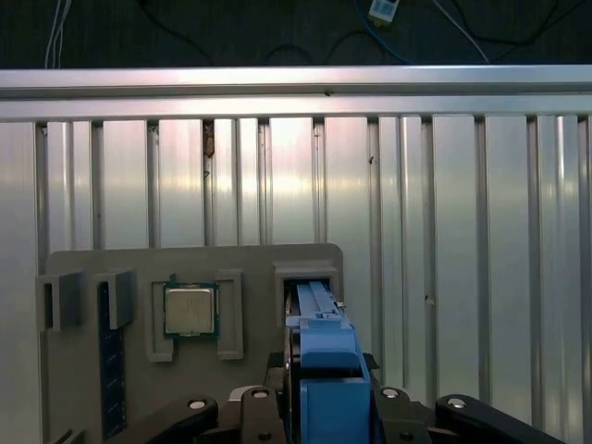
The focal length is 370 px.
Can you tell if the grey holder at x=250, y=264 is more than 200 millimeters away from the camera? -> yes
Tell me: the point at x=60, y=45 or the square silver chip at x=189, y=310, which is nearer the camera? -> The square silver chip at x=189, y=310, it seems.
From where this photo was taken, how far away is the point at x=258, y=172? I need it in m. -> Maybe 0.266 meters.
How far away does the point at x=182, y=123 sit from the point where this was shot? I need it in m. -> The point at x=182, y=123 sits about 0.263 meters away.
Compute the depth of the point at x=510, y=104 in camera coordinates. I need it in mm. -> Looks like 269 millimeters.
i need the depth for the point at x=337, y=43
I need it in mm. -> 1112 millimeters or so.
